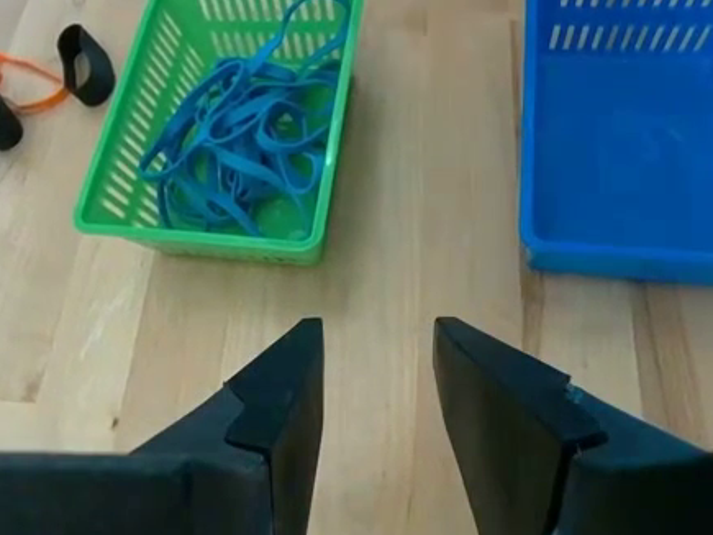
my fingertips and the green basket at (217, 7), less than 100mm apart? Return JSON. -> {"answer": false}
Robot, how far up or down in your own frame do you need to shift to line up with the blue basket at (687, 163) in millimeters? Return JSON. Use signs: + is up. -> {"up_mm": 11}
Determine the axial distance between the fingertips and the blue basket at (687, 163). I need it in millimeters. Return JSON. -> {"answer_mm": 159}
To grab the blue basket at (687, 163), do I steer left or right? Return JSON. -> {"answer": "right"}
